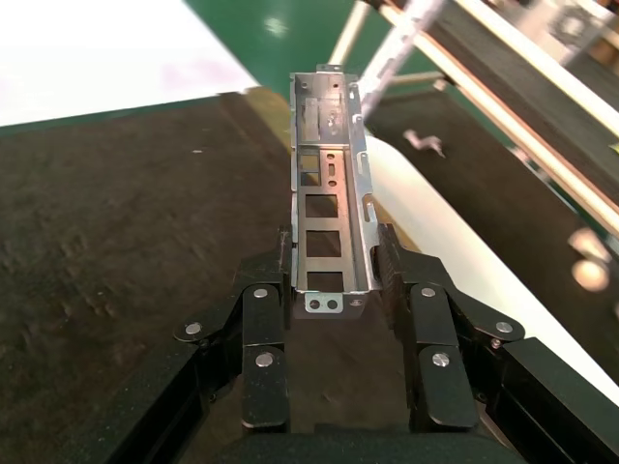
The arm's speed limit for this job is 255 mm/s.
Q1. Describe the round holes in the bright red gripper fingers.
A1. The gripper fingers are black, not red, and they have round silver pins rather than open holes.

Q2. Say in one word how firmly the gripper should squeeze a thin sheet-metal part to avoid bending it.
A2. Gently

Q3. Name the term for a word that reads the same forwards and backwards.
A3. A palindrome

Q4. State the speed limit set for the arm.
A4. The arm's speed limit is 255 mm/s.

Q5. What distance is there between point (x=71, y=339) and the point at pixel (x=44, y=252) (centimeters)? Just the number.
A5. 5.7

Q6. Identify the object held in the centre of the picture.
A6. It is a long, narrow metal bracket or channel with rectangular cutouts.

